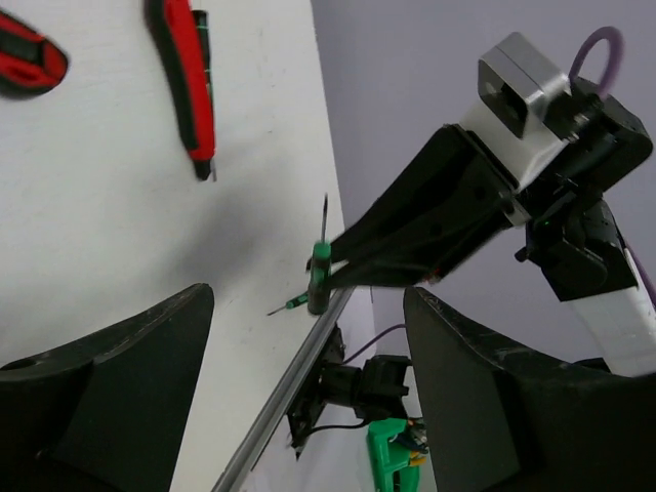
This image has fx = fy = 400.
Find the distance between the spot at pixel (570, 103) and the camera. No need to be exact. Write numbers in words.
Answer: two hundred eight millimetres
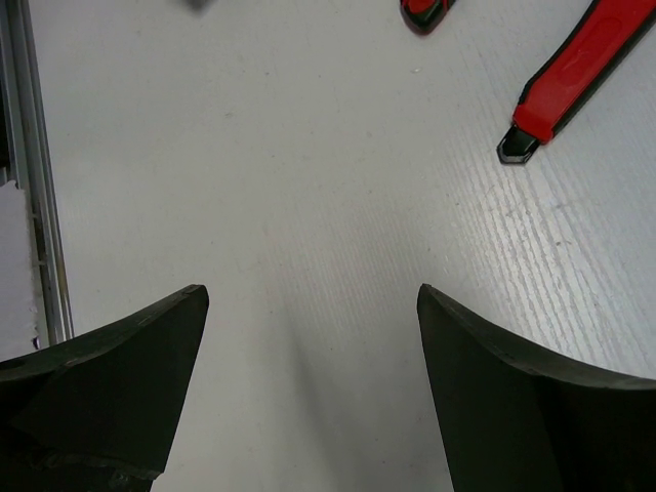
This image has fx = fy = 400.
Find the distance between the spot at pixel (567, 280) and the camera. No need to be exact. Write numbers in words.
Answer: two hundred twenty-seven millimetres
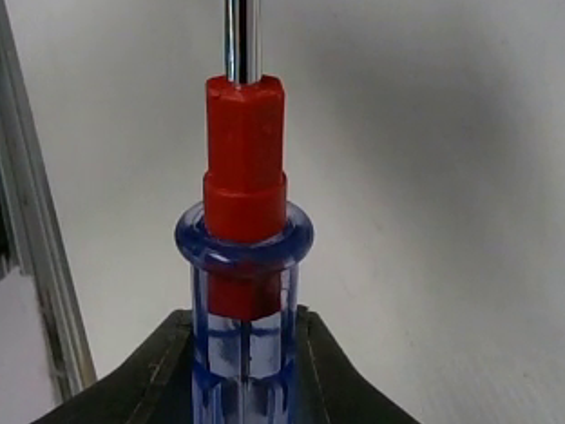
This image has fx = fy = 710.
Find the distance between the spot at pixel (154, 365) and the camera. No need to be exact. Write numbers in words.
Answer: one hundred eight millimetres
